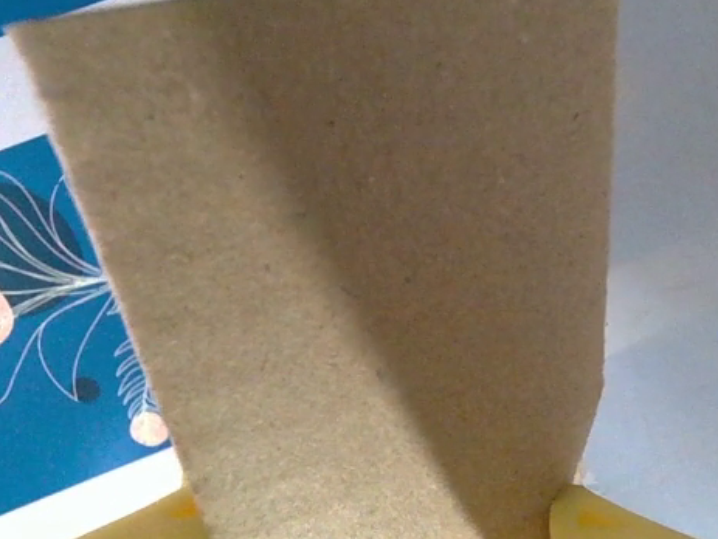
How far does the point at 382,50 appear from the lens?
0.064 metres

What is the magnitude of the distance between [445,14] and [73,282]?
29.83 inches

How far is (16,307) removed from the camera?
734 millimetres

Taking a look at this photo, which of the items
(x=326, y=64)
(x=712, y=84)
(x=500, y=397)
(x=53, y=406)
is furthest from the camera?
(x=53, y=406)

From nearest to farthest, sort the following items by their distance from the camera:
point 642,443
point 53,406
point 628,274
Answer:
point 628,274 < point 642,443 < point 53,406

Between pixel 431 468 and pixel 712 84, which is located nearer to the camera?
pixel 431 468

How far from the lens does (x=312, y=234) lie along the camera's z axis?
6.8cm

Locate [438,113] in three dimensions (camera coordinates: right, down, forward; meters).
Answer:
(0.009, -0.017, 0.068)

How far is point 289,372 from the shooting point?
0.240 ft

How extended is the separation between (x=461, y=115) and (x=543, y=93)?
0.011 metres

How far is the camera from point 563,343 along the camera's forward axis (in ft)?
0.283

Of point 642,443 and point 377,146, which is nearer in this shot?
point 377,146

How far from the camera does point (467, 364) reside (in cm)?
8.0

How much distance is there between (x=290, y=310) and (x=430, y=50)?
0.033 meters

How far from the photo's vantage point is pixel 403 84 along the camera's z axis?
0.066 meters

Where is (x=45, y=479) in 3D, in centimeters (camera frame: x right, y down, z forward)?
(-40.0, 26.9, 78.4)

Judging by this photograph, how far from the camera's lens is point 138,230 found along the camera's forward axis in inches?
2.57

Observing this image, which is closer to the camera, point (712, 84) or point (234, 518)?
point (234, 518)

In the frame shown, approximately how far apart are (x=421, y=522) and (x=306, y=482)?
1.8 centimetres

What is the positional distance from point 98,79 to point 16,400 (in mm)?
821

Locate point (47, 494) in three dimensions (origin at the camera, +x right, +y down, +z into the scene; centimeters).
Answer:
(-40.2, 29.1, 78.9)

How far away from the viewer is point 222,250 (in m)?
0.067

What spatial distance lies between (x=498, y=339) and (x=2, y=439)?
0.851 m
